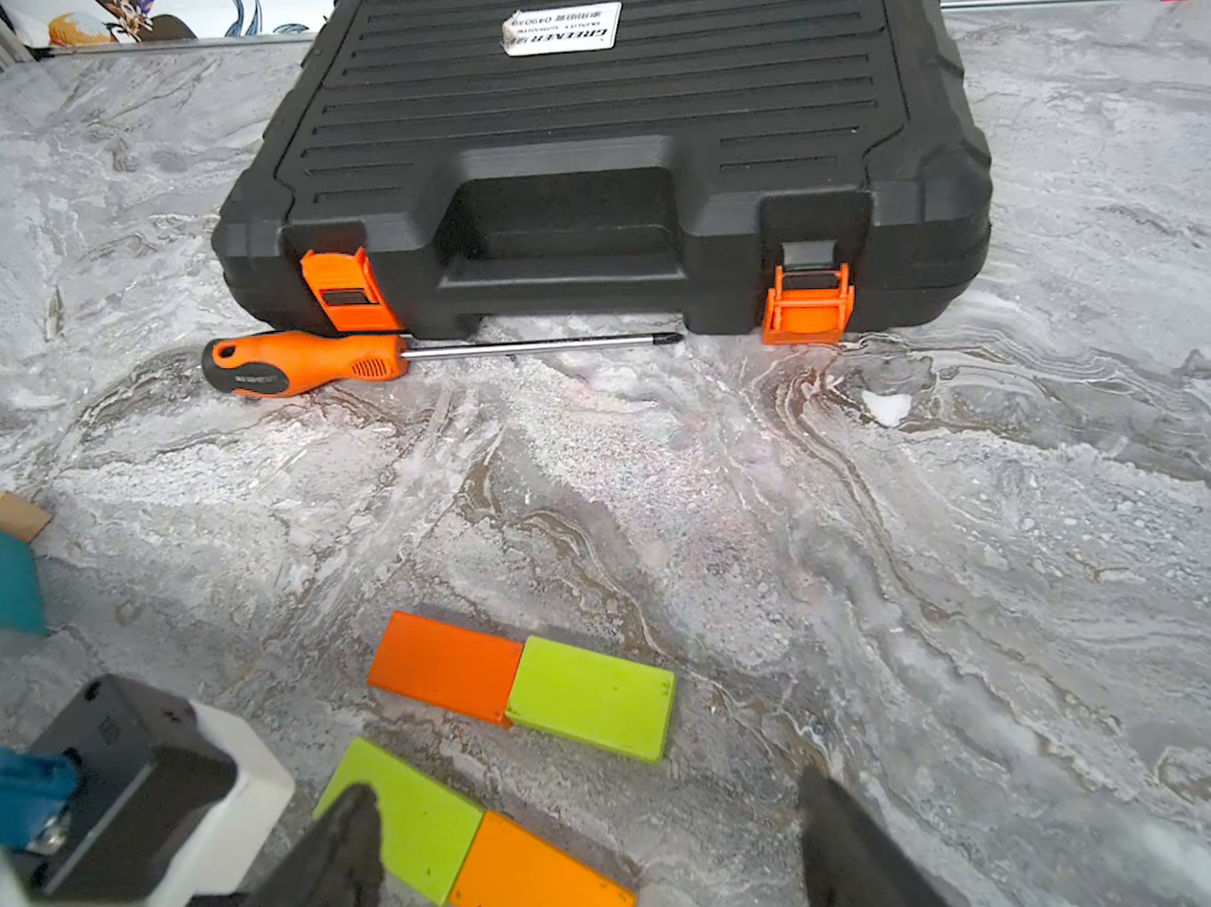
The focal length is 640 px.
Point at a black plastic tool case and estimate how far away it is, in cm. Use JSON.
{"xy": [595, 178], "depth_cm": 30.7}
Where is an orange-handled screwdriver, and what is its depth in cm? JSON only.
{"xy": [270, 365], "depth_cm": 33.5}
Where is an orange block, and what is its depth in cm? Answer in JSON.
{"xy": [524, 890], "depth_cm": 21.6}
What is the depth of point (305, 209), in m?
0.311
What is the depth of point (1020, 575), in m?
0.254
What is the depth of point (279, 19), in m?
0.632
